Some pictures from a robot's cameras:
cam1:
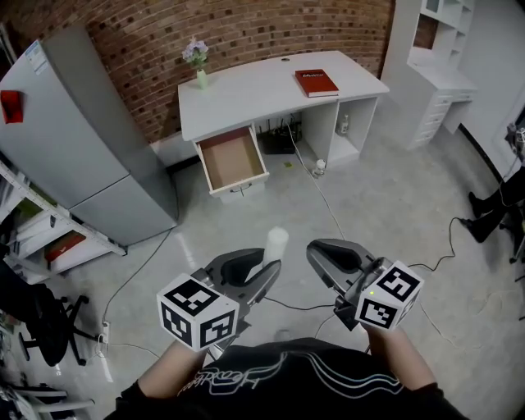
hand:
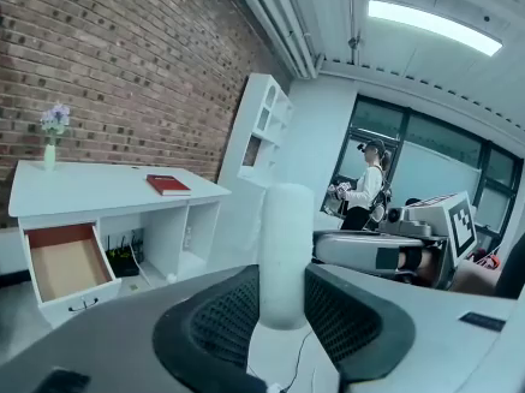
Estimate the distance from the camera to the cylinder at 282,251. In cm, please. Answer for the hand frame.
9.7
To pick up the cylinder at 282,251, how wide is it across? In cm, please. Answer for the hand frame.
2.9
